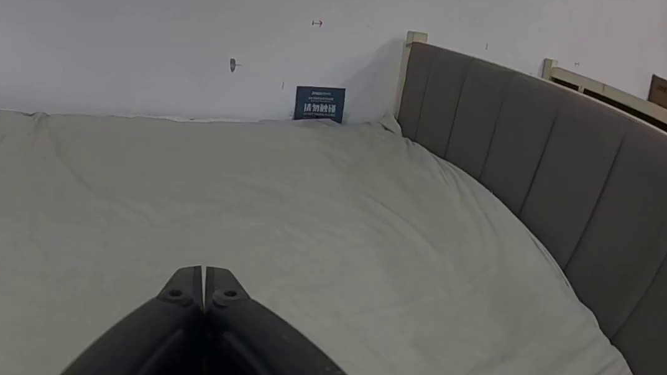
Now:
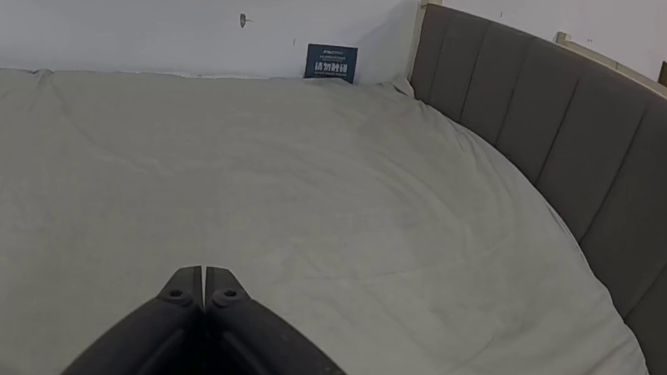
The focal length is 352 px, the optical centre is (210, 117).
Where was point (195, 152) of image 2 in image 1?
[186, 197]
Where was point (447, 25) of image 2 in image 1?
[431, 63]
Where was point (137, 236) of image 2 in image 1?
[131, 278]
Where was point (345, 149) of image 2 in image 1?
[331, 191]
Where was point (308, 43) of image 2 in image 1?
[297, 85]
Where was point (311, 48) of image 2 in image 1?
[300, 90]
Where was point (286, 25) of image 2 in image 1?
[274, 68]
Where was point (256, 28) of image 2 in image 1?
[245, 72]
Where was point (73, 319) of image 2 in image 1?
[71, 355]
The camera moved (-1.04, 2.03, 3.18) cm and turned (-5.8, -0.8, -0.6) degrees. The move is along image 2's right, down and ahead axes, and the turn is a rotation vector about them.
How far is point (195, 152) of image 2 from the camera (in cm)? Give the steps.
In image 1: (186, 197)
Lens distortion: small
Without the rotation = (186, 197) rotated by (5.8, 0.8, 0.6) degrees = (191, 160)
Shift in y = 160 - 152 = 8 px, too small to triangulate
Estimated depth: about 65.3 cm
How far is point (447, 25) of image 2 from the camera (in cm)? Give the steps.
In image 1: (431, 63)
Lens distortion: too large to triangulate
Estimated depth: about 83.3 cm
